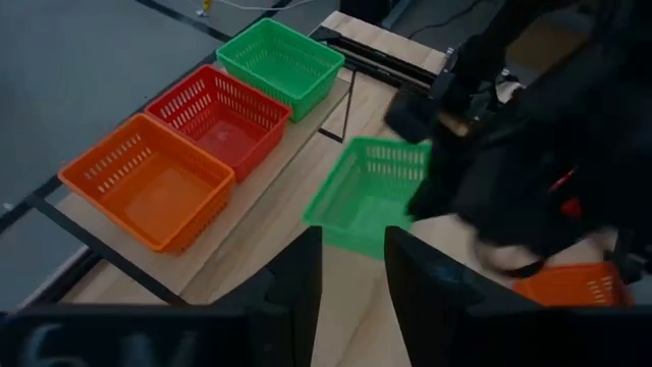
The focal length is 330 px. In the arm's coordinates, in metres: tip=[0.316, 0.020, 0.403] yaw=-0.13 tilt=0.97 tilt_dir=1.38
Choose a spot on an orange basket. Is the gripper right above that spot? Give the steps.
Orange basket: pixel (153, 181)
Spot straight below the gripper: below the picture
Error right in the picture: about -0.206 m
Error up in the picture: about 0.190 m
Picture right, in the arm's axes = (cos(yaw), sin(yaw)) = (cos(-0.13), sin(-0.13)) = (0.992, -0.130)
Picture up, in the arm's axes = (-sin(yaw), cos(yaw)) = (0.130, 0.992)
Move = error right * picture right + error up * picture up = -0.206 * (0.992, -0.130) + 0.190 * (0.130, 0.992) = (-0.180, 0.215) m
Target = tip + move = (0.316, 0.020) + (-0.180, 0.215) = (0.136, 0.235) m
Distance to move = sqrt((-0.180)^2 + 0.215^2) = 0.280 m
Lined up (within 0.02 m)? 0.280 >= 0.02, so no
